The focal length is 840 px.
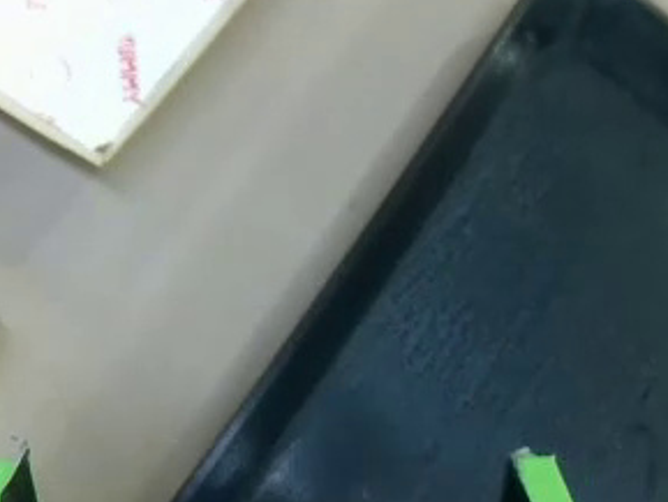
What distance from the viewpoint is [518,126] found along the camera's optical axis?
29.3 centimetres

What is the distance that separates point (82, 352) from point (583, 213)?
0.18m

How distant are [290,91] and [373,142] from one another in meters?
0.03

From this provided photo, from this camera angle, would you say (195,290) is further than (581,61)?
No

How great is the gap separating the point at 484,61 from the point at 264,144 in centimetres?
7.8

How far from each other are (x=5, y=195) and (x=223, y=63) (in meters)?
0.09

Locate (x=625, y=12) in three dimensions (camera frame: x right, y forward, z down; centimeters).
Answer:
(11.0, 29.2, -8.8)

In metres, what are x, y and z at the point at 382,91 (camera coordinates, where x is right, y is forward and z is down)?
(0.017, 0.288, -0.055)

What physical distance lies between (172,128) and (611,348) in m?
0.17

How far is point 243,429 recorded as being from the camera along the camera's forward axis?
0.786 feet

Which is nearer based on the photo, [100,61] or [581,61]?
[100,61]

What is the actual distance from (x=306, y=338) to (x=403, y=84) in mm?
99

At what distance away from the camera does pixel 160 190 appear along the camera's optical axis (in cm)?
26.7

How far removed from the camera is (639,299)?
29.3 centimetres

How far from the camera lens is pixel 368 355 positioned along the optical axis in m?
0.27

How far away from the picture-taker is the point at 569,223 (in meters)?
0.29

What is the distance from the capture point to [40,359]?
25.1 centimetres

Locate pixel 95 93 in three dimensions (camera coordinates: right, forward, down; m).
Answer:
(-0.078, 0.266, -0.052)

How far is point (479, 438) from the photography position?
27.2 centimetres

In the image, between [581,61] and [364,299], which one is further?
[581,61]

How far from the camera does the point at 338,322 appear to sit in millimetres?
265
